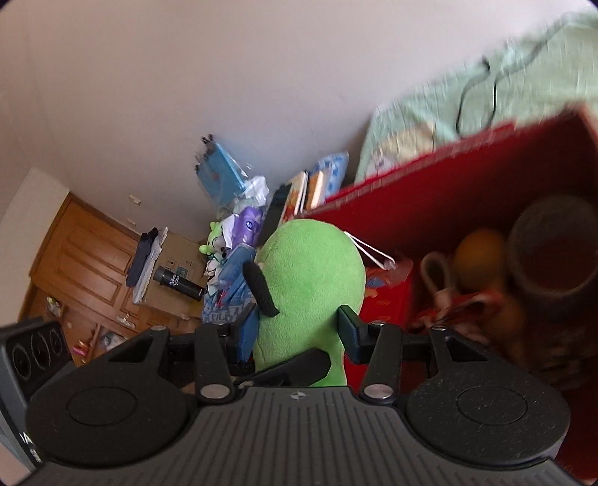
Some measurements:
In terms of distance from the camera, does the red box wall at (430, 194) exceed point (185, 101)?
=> nope
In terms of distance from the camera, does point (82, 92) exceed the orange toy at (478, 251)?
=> yep
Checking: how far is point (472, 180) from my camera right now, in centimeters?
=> 16.9 centimeters
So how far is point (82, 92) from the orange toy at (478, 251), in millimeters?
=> 1284 millimeters
